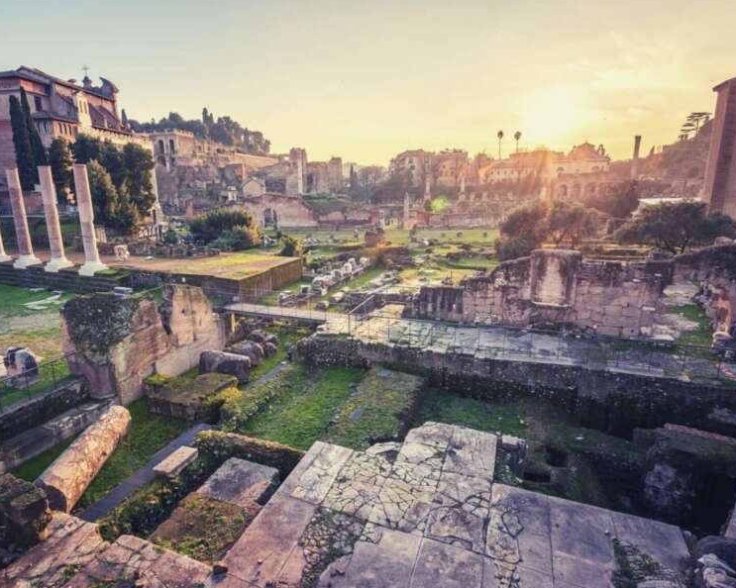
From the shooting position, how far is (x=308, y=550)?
4865 mm

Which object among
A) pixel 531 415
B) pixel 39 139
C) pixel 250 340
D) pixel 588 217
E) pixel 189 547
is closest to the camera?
pixel 189 547

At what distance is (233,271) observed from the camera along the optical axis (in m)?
20.9

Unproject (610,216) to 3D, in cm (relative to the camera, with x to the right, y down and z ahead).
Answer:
(2292, -733, 4155)

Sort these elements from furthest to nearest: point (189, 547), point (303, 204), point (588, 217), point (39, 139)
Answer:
point (303, 204), point (39, 139), point (588, 217), point (189, 547)

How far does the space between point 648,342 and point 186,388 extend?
432 inches

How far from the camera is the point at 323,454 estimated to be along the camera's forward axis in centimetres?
664

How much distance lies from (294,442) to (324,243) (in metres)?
29.2

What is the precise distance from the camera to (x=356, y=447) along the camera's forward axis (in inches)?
291

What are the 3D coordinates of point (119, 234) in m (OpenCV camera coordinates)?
(-17.39, -4.18, 30.11)

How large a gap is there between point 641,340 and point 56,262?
24569mm

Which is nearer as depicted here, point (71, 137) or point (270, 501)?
point (270, 501)

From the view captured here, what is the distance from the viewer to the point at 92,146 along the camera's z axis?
105 ft

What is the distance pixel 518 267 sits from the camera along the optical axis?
1277 cm

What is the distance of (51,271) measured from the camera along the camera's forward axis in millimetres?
20620

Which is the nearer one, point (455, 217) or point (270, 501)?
point (270, 501)

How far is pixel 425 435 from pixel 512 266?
728 cm

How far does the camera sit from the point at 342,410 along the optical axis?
346 inches

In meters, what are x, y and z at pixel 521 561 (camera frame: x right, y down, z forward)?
(1.68, 2.94, 4.73)

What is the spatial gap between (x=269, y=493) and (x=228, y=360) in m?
5.53

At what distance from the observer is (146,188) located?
33.4 m

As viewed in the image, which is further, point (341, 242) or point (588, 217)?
point (341, 242)

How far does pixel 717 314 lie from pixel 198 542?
14438 mm
